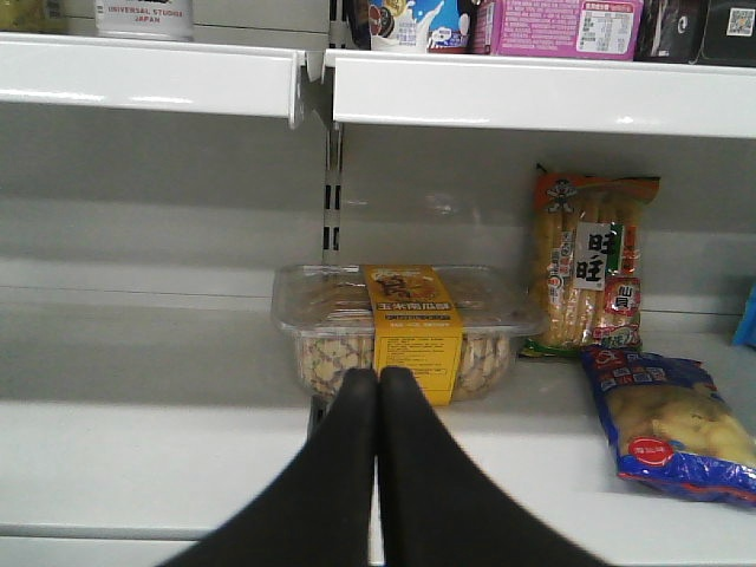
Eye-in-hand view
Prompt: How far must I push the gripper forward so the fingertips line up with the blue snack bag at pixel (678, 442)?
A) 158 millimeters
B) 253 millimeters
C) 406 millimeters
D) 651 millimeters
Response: B

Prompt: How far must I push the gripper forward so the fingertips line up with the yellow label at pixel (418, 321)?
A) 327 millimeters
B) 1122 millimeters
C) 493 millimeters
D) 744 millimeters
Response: A

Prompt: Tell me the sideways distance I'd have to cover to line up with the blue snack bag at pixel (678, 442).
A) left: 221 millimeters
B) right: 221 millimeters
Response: B

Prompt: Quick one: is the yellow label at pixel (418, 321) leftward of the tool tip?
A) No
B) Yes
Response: A

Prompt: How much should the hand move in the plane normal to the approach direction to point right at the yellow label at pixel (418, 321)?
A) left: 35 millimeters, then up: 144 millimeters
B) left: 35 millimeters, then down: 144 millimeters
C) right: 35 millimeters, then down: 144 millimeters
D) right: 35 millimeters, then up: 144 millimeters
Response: C

